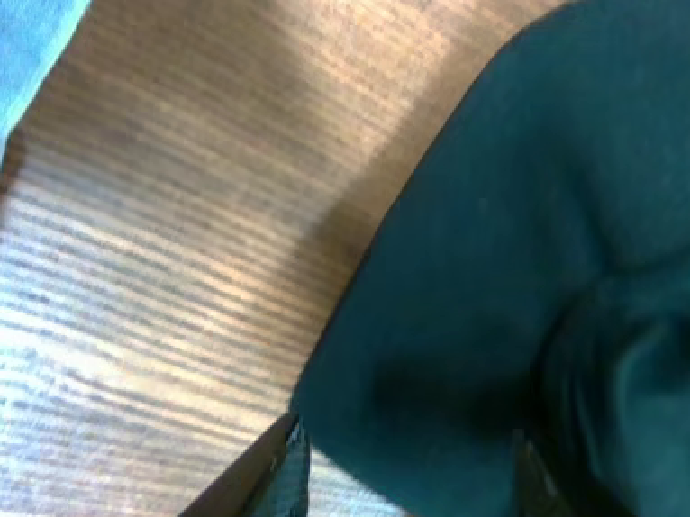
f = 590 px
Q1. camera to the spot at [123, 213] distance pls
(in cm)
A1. Approximately 11.6 cm.

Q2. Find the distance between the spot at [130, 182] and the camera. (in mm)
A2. The depth is 115 mm.

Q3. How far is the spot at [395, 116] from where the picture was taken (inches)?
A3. The camera is 4.9 in from the spot at [395, 116].

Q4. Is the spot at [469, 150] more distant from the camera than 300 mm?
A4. no

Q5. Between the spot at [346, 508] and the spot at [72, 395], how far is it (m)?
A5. Straight line: 0.068 m.

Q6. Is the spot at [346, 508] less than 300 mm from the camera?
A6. yes

